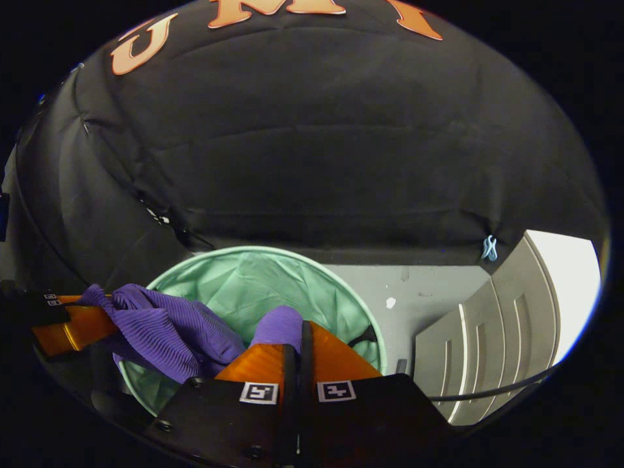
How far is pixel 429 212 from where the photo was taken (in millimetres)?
776

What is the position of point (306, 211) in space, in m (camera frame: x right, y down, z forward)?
(-0.020, -0.097, 0.784)

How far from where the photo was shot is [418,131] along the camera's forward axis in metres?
0.506

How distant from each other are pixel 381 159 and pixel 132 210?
990mm

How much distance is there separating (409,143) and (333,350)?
2.168 ft

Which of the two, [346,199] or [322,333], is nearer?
[322,333]

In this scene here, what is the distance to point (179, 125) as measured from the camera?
462mm

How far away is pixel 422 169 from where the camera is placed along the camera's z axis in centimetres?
61.8

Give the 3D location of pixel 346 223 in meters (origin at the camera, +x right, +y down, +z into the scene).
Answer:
(0.140, -0.047, 0.837)

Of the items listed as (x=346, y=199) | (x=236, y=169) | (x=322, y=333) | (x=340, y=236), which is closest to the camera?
(x=322, y=333)

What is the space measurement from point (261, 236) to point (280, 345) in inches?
33.22

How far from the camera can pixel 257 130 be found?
51.3 centimetres

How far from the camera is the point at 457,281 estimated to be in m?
0.904

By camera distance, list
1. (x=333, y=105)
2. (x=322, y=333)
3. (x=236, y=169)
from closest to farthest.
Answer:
(x=322, y=333), (x=333, y=105), (x=236, y=169)

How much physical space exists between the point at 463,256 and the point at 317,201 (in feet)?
2.981

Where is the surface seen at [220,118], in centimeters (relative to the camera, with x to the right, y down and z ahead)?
(-25.3, -38.2, 47.0)

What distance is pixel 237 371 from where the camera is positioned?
0.075 metres

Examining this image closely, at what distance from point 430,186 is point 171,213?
1127 millimetres

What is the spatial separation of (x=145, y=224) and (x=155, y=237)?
8.9 centimetres

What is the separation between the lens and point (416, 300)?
34.54 inches

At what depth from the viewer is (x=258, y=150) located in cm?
57.1

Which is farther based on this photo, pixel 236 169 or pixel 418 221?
pixel 418 221

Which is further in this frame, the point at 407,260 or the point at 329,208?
the point at 407,260
